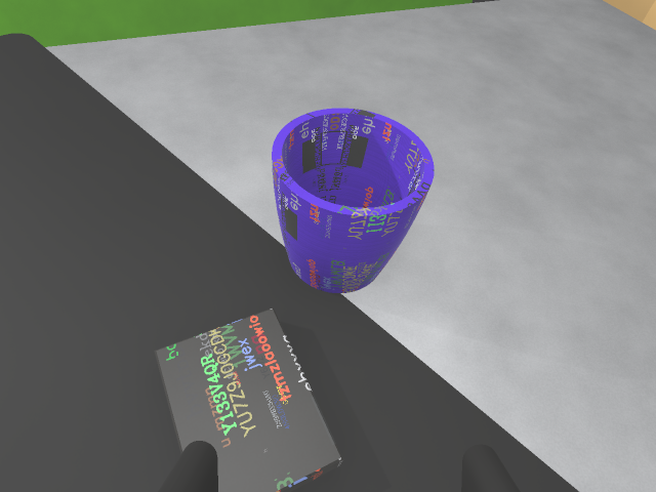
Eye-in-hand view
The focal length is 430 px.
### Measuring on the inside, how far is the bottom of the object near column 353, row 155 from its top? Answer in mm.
approx. 57 millimetres

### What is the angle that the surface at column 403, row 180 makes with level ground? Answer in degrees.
approx. 85 degrees

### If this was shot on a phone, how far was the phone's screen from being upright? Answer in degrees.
approx. 51 degrees

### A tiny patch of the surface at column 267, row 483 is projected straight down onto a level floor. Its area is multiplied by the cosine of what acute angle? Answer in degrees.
approx. 0 degrees

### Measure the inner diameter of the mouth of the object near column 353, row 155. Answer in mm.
approx. 58 millimetres

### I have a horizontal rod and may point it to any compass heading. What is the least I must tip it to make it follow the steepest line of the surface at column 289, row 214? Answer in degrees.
approx. 86 degrees

